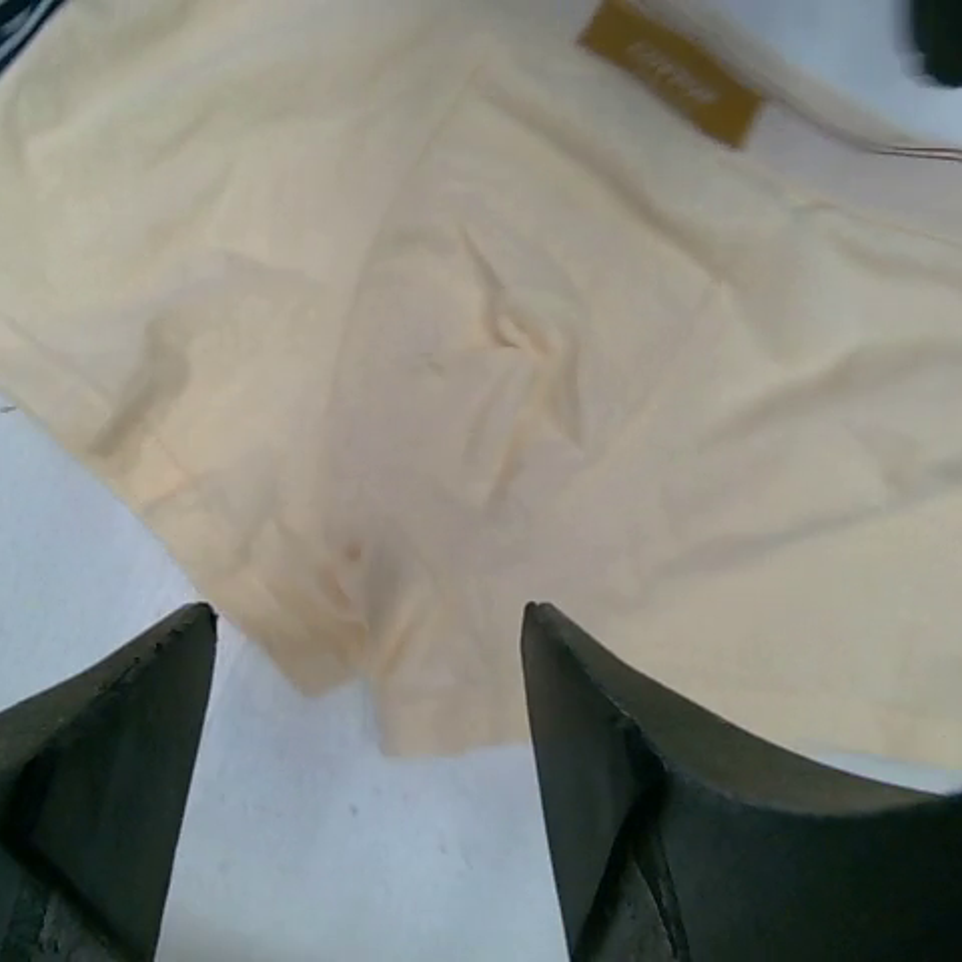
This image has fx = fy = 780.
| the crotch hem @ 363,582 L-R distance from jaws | Left by 0.7 centimeters |
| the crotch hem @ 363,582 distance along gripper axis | 6.0 centimeters |
